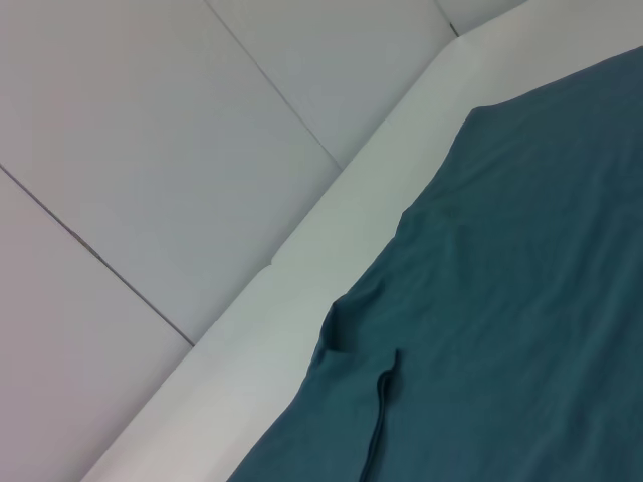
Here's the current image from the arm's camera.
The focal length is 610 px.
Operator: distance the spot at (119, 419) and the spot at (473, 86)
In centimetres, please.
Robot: about 67.7 cm
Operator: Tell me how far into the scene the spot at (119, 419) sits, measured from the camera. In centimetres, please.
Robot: about 83.0 cm
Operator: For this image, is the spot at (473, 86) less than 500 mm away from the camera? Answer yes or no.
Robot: no
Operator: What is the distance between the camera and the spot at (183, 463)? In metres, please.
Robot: about 0.629 m
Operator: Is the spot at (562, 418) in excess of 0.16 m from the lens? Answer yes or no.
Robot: yes
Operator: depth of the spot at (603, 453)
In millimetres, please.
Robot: about 313 mm
